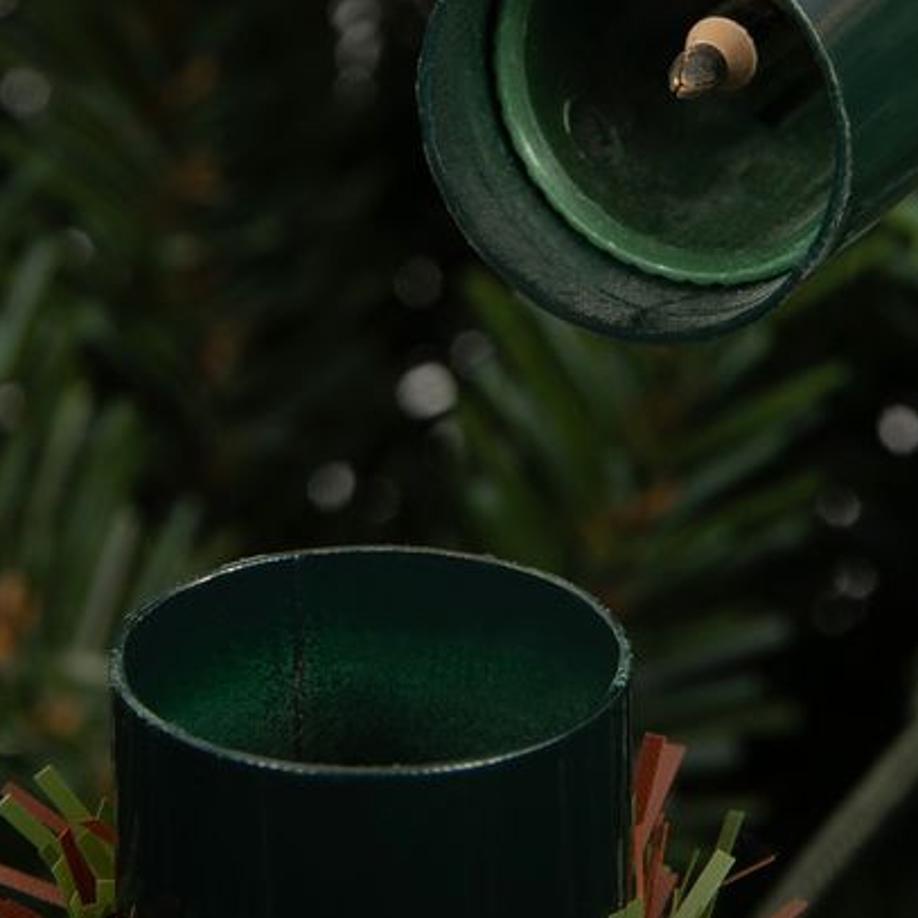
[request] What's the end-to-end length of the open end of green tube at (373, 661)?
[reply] The longest visible dimension of the open end of green tube at (373, 661) is 3.2 cm.
